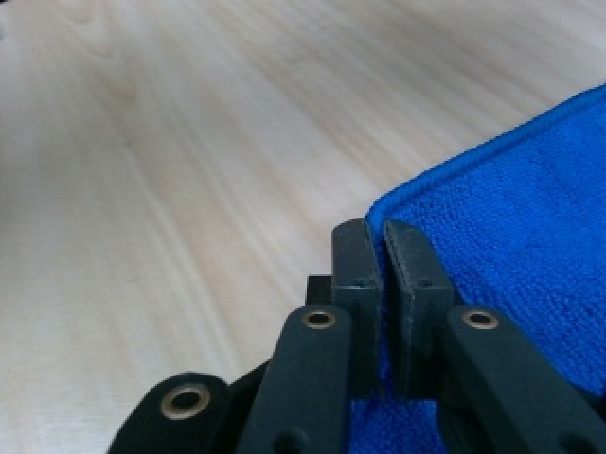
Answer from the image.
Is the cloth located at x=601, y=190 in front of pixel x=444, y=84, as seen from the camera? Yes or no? Yes
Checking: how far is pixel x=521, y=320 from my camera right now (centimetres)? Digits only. 9.1
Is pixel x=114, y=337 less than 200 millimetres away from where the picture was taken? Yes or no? Yes
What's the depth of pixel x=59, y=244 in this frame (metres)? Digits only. 0.157
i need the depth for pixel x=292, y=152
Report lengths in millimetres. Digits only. 160
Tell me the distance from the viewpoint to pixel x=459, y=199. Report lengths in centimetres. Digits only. 12.2
